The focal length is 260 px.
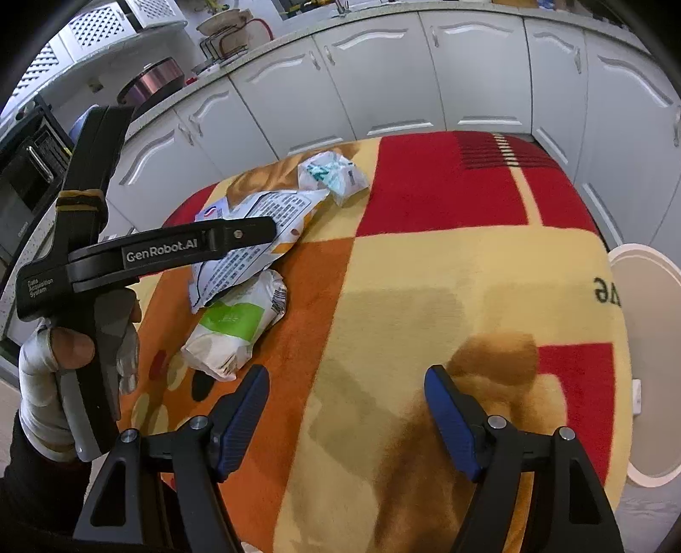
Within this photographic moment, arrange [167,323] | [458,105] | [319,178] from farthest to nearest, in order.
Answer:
[458,105], [167,323], [319,178]

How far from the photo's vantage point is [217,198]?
12.72 inches

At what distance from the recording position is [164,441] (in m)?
0.06

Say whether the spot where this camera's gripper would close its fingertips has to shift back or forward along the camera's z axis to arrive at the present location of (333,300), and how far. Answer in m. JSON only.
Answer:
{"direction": "forward", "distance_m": 0.034}

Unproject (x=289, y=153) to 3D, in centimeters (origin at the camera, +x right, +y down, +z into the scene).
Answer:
(-29.3, -81.7, 126.0)

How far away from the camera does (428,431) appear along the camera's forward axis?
0.11 meters

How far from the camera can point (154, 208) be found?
2.028 feet

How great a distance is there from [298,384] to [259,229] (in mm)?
97

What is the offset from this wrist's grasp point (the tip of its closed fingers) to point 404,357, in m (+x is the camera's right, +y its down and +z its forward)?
(0.031, -0.008, 0.002)

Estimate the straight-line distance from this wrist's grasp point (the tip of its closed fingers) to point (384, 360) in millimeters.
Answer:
22

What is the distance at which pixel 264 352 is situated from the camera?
0.535 feet

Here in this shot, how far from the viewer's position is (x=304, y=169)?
19.6 cm

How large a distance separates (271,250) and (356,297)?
2.62 inches

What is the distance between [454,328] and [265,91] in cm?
135.6

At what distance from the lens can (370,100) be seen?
3.078 ft

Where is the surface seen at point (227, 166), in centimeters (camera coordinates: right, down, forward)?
(-48.3, -57.0, 92.6)

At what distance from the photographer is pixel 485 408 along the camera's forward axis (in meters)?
0.10

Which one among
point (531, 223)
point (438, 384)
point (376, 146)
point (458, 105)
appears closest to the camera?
point (438, 384)

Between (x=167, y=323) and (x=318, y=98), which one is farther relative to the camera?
(x=318, y=98)

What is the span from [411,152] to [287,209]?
0.14 m

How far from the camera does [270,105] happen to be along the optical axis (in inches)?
38.89

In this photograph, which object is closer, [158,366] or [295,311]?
[295,311]

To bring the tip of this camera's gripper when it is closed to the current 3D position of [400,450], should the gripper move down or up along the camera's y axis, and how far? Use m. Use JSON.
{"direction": "down", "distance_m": 0.034}

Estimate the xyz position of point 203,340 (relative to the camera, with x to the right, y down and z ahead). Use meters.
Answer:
(-0.092, 0.026, 0.156)

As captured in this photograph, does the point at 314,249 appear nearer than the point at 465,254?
No

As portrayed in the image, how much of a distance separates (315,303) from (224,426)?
10.6 cm

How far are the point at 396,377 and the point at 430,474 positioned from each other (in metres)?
0.05
